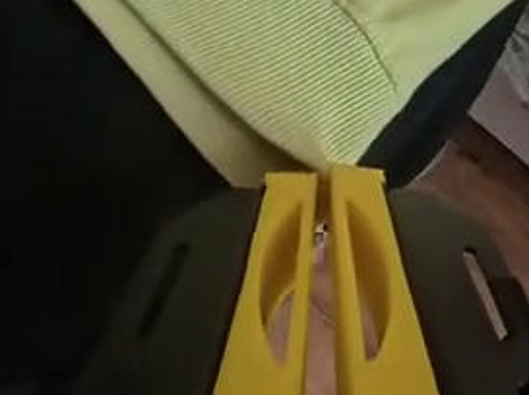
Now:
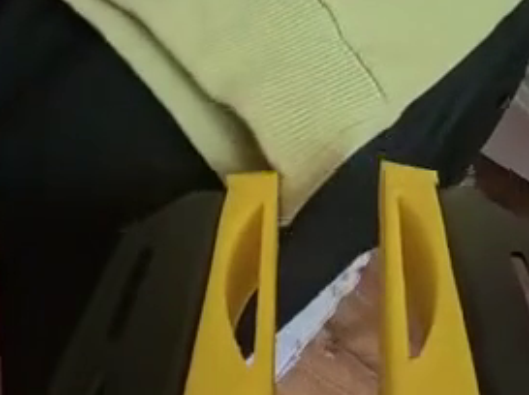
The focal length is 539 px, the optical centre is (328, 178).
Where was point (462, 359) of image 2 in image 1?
moved
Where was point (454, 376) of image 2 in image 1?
moved
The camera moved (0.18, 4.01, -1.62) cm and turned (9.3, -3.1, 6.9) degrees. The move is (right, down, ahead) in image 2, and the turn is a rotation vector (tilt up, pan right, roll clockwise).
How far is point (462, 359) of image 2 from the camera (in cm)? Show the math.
Same point in image 1: it moved, so can't triangulate
Estimated depth ≈ 7.5 cm
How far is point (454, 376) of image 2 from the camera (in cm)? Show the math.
Same point in image 1: it moved, so can't triangulate
Estimated depth ≈ 7.3 cm
